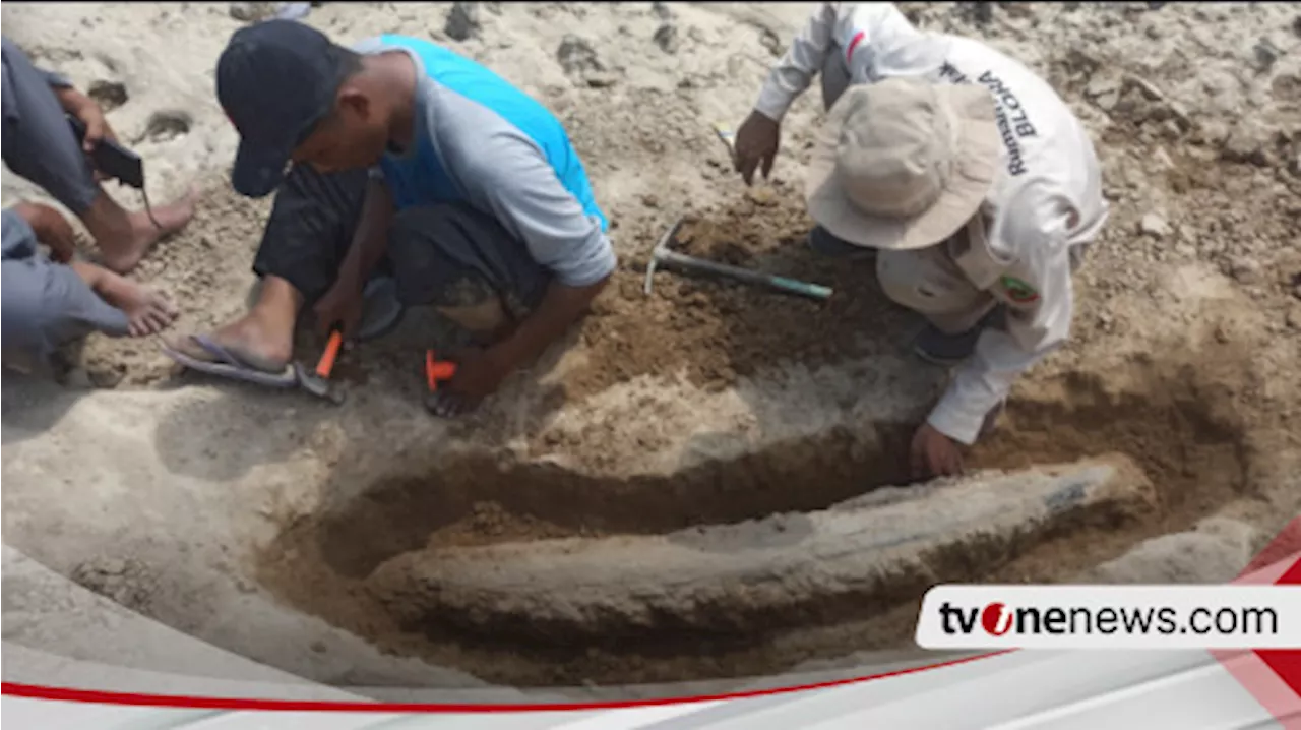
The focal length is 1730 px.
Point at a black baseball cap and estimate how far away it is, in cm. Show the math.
Pixel: (274, 96)
Edge pixels: (249, 196), (296, 21)
Size in the image = sqrt((296 - 249)**2 + (196 - 21)**2) = 181 px
True size ~ 27.8 cm
Distance from the camera = focal length * true size / size in the image = 1730 * 27.8 / 181 = 265.7 cm
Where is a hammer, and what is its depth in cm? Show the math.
Pixel: (726, 269)
Edge pixels: (651, 252), (830, 294)
Size in the image = sqrt((830 - 651)**2 + (294 - 252)**2) = 184 px
True size ~ 34.9 cm
Distance from the camera = focal length * true size / size in the image = 1730 * 34.9 / 184 = 328.1 cm
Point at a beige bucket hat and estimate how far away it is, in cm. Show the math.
Pixel: (905, 162)
Edge pixels: (808, 208), (993, 117)
Size in the image = sqrt((993 - 808)**2 + (208 - 117)**2) = 206 px
True size ~ 31.8 cm
Distance from the camera = focal length * true size / size in the image = 1730 * 31.8 / 206 = 267.1 cm
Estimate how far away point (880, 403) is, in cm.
316.6
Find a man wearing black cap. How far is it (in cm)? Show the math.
Pixel: (404, 200)
Edge pixels: (220, 99), (595, 294)
Size in the image = sqrt((595 - 220)**2 + (294 - 99)**2) = 423 px
True size ~ 71.9 cm
Distance from the camera = focal length * true size / size in the image = 1730 * 71.9 / 423 = 294.1 cm
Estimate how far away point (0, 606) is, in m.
2.476
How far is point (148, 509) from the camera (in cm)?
270.5
